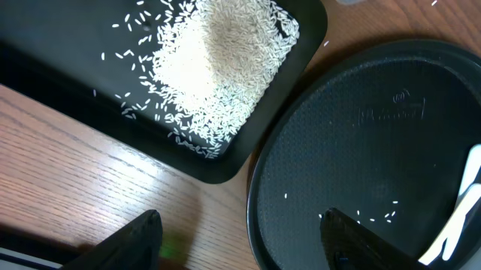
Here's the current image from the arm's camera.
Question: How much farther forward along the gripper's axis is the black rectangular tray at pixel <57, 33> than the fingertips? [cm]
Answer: 15.3 cm ahead.

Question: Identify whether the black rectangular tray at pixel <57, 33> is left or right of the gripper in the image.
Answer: I'm going with left.

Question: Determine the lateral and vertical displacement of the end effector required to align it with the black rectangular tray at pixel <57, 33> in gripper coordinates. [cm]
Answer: You'd move 15.8 cm to the left and 6.0 cm up.

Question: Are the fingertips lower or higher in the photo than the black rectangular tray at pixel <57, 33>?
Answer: The fingertips are lower in the photo.

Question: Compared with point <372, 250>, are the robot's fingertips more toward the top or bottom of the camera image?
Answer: The robot's fingertips are closer to the top edge than point <372, 250>.

